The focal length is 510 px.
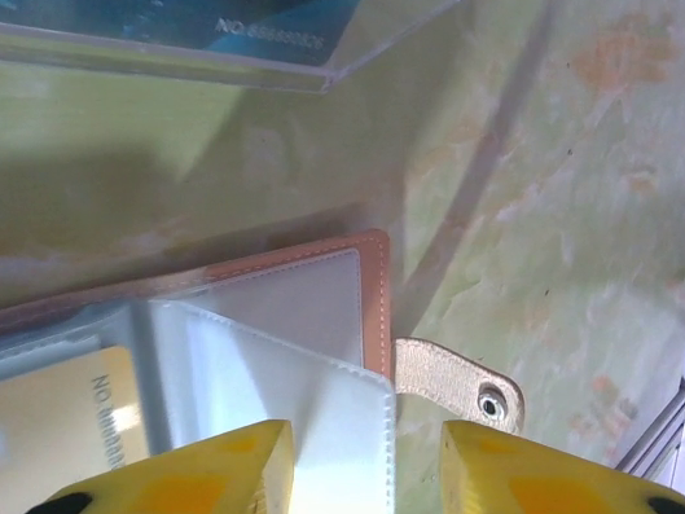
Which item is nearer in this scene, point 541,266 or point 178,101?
point 178,101

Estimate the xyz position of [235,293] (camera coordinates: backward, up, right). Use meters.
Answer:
(-0.121, -0.009, -0.025)

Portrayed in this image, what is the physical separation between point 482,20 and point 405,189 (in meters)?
0.070

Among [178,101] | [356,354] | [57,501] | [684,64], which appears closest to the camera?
[57,501]

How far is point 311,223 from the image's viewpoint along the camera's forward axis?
0.147m

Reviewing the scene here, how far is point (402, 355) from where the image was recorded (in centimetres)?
17.6

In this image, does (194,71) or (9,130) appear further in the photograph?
(194,71)

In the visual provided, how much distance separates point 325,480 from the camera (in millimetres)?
100

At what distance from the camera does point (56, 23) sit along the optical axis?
0.089m

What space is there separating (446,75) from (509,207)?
0.237 feet

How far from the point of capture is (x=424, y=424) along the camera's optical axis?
20.7cm

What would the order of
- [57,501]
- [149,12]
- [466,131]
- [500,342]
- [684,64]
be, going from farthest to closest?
[684,64] → [500,342] → [466,131] → [149,12] → [57,501]

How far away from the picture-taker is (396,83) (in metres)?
0.159

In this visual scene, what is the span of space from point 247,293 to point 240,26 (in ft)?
0.194

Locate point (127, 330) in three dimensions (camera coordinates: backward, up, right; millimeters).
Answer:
(-106, -15, -44)

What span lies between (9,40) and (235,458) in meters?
0.082

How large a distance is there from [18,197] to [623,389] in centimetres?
42.5

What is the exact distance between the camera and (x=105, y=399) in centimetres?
10.1

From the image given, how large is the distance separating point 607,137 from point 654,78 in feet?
0.237

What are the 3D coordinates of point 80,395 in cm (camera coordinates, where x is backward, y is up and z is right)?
(-9.8, -2.6, -5.0)

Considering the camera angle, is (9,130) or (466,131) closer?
(9,130)

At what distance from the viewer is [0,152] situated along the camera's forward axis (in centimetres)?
9.4

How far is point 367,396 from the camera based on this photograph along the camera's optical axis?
3.56 inches
